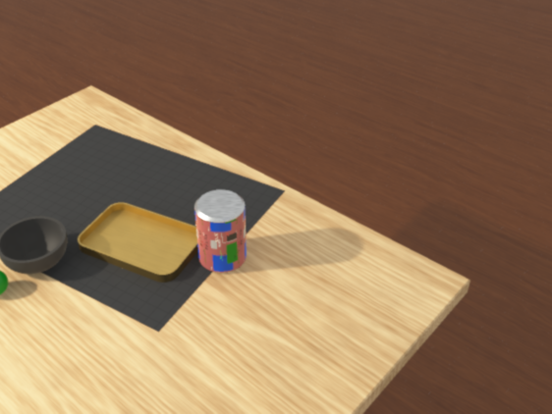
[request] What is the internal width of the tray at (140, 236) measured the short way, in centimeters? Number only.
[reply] 11.3
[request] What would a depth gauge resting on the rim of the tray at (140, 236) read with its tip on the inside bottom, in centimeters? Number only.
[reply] 1.4
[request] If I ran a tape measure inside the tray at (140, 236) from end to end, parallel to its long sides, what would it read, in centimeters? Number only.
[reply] 17.7
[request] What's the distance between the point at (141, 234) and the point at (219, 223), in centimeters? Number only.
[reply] 19.1
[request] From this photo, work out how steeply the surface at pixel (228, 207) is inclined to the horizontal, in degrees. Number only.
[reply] 0
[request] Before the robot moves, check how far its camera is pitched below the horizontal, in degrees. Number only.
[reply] 40
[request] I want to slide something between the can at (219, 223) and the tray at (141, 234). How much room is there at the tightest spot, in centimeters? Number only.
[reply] 0.5
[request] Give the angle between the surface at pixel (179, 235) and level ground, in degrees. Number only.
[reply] 0
